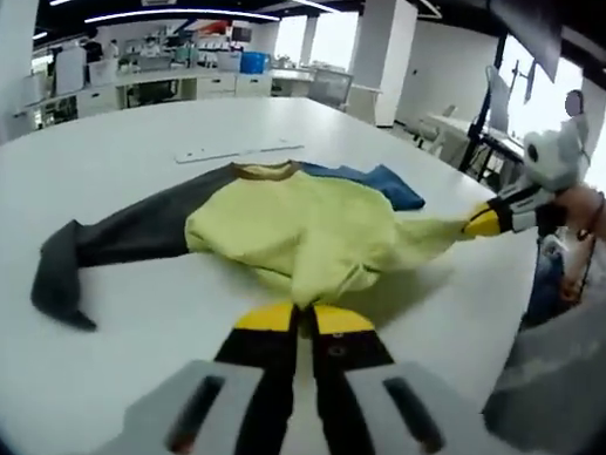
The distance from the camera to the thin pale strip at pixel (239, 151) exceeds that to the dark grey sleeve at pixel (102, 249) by 28.0 cm.
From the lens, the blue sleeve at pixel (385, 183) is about 44.8 cm away.
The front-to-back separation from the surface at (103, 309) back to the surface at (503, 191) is 7.9 cm.
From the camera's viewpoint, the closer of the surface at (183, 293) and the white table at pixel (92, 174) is the surface at (183, 293).
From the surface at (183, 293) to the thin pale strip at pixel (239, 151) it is 36.2 cm.
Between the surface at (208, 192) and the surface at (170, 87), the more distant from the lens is the surface at (170, 87).
